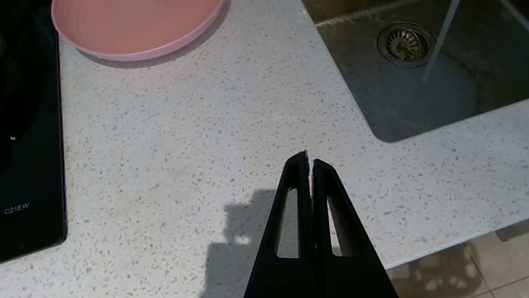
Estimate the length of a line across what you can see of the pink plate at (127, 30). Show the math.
True span ≈ 15.1 cm
Edge pixels: (57, 30), (205, 30)
Span in pixels = 205 - 57 = 148 px
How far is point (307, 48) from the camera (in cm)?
34.2
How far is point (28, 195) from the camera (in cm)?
27.9
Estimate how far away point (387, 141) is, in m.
0.29
